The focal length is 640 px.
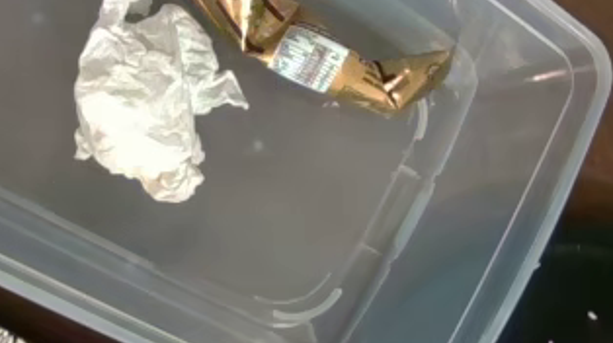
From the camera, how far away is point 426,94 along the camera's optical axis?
0.32 metres

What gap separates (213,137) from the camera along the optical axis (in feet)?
1.04

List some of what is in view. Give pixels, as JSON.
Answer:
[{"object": "clear tub", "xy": [506, 230]}]

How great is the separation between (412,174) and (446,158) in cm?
1.9

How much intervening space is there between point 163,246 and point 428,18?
17.3 cm

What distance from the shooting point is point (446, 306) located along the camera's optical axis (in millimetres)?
273

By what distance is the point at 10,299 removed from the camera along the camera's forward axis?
0.965 feet

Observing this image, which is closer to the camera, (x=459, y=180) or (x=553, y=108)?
(x=553, y=108)

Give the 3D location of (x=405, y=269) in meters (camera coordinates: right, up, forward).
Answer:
(0.050, -0.051, 0.326)

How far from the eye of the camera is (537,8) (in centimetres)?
25.6

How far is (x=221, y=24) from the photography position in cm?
28.8

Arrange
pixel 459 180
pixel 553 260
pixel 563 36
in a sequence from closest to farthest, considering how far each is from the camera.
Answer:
pixel 563 36 < pixel 459 180 < pixel 553 260

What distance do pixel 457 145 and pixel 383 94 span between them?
63mm

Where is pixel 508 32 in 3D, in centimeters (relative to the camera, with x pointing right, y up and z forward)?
(8.7, 6.0, 27.9)

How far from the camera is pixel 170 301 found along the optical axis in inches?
12.17

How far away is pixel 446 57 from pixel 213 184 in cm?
12.8

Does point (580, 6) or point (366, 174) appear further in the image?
point (580, 6)

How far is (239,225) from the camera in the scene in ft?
1.06
